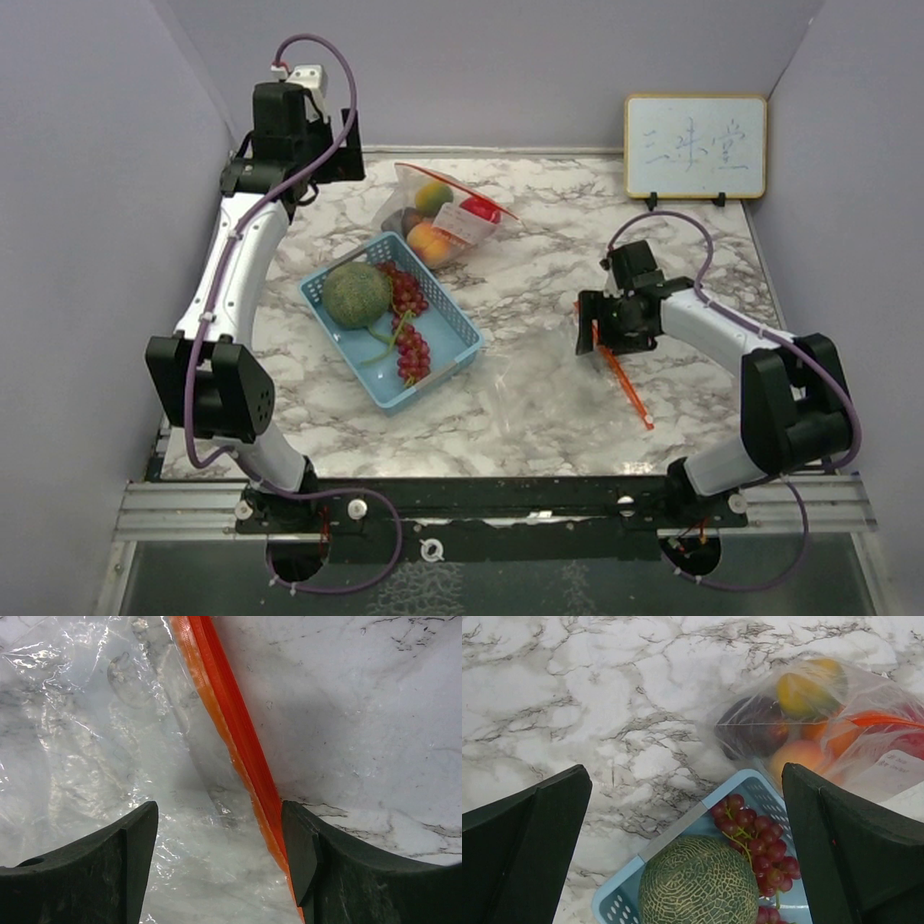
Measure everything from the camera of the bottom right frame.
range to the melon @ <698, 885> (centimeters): 28.7
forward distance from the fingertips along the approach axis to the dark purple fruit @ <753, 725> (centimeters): 16.0
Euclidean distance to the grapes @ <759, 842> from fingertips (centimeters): 25.2
